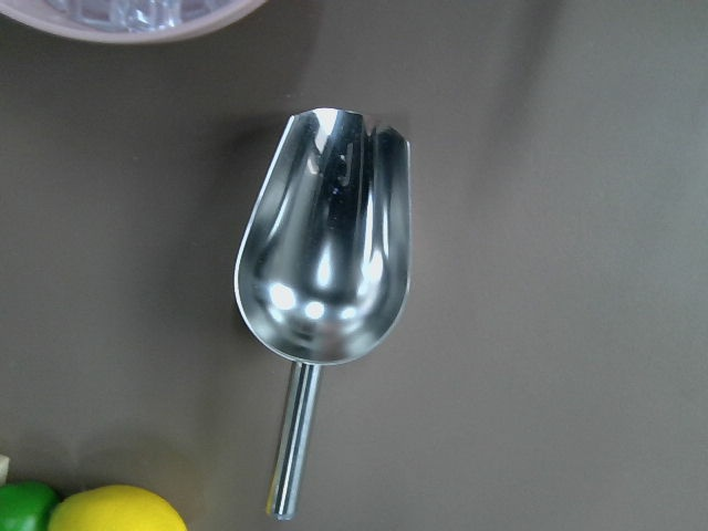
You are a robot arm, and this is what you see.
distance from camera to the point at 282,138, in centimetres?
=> approx. 28.4 cm
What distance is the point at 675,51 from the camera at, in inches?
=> approx. 12.1 in
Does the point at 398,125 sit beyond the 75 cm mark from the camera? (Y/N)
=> N
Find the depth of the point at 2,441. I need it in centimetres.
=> approx. 33.9 cm
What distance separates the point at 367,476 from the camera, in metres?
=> approx. 0.354 m
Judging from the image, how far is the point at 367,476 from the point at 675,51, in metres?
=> approx. 0.335 m
